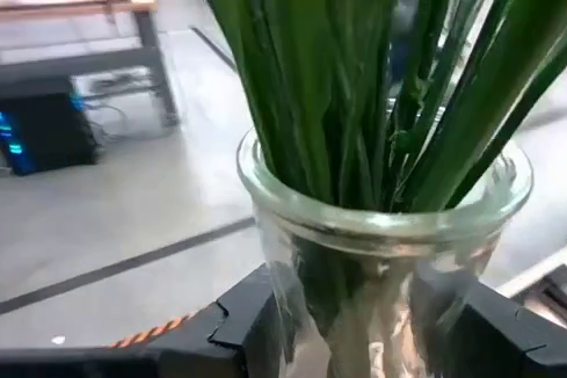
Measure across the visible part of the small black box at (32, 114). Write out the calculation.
Real size: about 54.0 cm
Endpoints: (27, 80), (42, 170)
Apparent size = sqrt((42 - 27)^2 + (170 - 80)^2) = 91 px
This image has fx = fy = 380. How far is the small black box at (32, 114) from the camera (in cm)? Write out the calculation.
Depth = focal length * real size / apparent size = 380 * 54.0 / 91 = 225.5 cm
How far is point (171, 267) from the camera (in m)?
1.804
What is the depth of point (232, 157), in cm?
249.3
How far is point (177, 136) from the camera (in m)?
2.676
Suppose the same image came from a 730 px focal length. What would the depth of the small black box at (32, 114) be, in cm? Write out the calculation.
Depth = focal length * real size / apparent size = 730 * 54.0 / 91 = 433.2 cm
